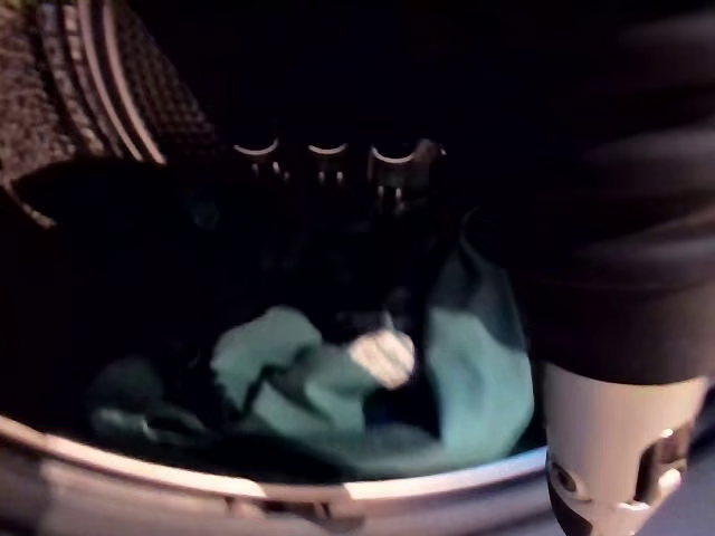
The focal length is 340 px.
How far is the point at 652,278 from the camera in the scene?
4.7cm

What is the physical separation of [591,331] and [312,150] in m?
0.085

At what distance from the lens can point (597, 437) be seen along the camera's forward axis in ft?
0.183

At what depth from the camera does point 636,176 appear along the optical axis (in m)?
0.044

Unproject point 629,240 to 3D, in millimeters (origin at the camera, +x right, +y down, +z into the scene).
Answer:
(36, -6, 47)

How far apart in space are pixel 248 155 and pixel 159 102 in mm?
33

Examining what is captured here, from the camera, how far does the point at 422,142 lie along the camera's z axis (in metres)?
0.096

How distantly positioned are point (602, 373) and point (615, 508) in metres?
0.025

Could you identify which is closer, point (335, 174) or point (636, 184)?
point (636, 184)

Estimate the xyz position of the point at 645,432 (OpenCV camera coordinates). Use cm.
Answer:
(4.3, 2.3, 5.2)

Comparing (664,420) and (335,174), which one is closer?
(664,420)

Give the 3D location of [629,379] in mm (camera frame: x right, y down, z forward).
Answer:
(40, 15, 53)

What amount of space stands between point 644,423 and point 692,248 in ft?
0.088

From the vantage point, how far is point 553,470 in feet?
0.212

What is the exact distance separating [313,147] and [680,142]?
7.7cm

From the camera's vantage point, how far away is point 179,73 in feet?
0.221

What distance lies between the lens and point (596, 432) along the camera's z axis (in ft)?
0.183

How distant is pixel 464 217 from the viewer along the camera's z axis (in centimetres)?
10.9

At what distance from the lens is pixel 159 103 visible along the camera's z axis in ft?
0.350

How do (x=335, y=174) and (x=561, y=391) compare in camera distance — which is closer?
(x=561, y=391)

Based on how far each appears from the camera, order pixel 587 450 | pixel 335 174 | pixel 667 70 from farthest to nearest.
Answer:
1. pixel 335 174
2. pixel 587 450
3. pixel 667 70

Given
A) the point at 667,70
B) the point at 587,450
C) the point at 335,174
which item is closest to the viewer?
the point at 667,70
